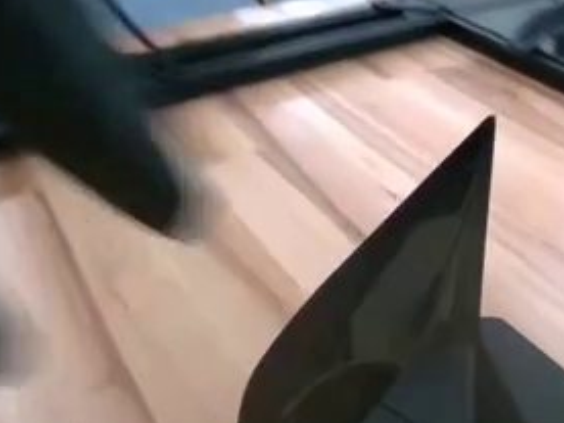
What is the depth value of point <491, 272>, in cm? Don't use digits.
thirty-five centimetres

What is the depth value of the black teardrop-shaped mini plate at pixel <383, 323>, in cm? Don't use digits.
twelve centimetres

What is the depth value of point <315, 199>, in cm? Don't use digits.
forty-two centimetres

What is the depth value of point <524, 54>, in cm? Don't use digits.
fifty-six centimetres

